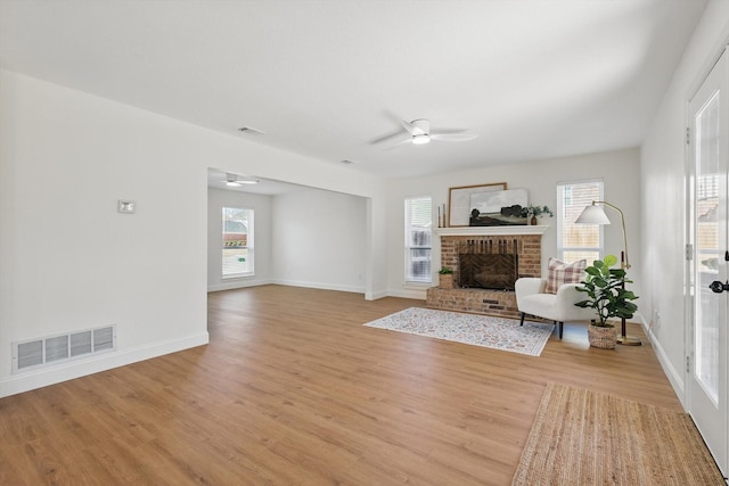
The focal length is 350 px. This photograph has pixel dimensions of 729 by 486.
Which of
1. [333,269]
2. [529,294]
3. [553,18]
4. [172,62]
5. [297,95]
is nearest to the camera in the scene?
[553,18]

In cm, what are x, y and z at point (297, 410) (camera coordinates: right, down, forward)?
(-48, 120, 248)

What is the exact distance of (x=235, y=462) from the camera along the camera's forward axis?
1894 mm

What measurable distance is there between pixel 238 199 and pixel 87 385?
260 inches

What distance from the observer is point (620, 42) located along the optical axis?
2.37 m

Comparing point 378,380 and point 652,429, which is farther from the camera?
point 378,380

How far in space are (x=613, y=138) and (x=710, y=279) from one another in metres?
3.27

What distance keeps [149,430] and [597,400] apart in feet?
10.4

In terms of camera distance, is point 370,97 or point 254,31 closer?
point 254,31

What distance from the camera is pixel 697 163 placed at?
2.22 meters

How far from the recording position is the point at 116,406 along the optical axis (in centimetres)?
255

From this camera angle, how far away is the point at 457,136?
3.87 meters

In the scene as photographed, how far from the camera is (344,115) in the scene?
3688 millimetres

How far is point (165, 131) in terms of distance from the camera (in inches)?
146

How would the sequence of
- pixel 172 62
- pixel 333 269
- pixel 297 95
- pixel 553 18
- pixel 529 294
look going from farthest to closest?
1. pixel 333 269
2. pixel 529 294
3. pixel 297 95
4. pixel 172 62
5. pixel 553 18

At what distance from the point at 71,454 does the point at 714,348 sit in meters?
3.69

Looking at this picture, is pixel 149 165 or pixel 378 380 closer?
pixel 378 380

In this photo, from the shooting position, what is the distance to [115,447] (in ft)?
6.68

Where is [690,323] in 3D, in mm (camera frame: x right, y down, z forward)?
(2190, 543, 2326)

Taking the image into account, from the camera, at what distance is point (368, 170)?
655 centimetres

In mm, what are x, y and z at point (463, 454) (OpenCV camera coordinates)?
(561, 1207, 1974)

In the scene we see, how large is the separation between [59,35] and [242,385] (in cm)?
281

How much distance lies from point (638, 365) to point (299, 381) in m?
3.24
